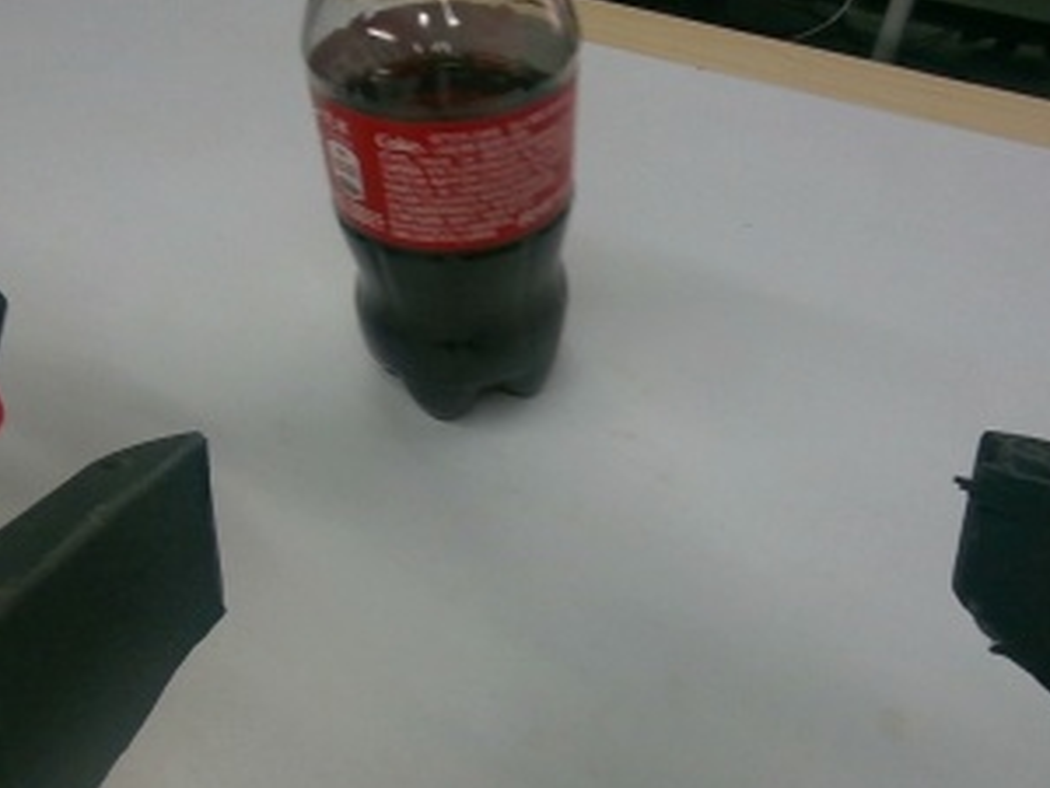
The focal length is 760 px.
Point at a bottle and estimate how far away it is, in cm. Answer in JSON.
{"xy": [439, 64], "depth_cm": 15.3}
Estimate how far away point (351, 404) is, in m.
0.238
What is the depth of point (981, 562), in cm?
8.6
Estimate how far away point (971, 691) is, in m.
0.173
